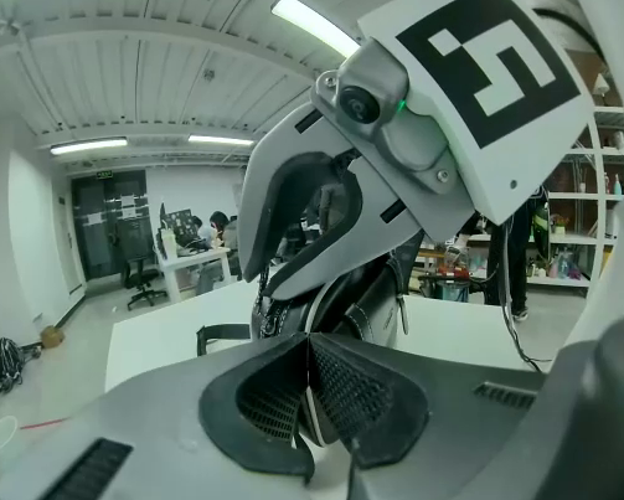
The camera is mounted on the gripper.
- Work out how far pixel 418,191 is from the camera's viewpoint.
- From the lens, pixel 418,191 is about 103 millimetres away.
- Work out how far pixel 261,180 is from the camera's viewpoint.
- From the lens, pixel 261,180 is about 111 millimetres away.
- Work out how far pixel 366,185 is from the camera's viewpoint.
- From the lens, pixel 366,185 is about 106 millimetres away.
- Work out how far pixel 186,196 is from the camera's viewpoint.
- From the lens, pixel 186,196 is about 3756 millimetres away.
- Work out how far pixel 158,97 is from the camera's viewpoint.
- From the lens, pixel 158,97 is about 1614 millimetres away.
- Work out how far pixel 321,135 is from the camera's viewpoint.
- From the lens, pixel 321,135 is about 103 millimetres away.
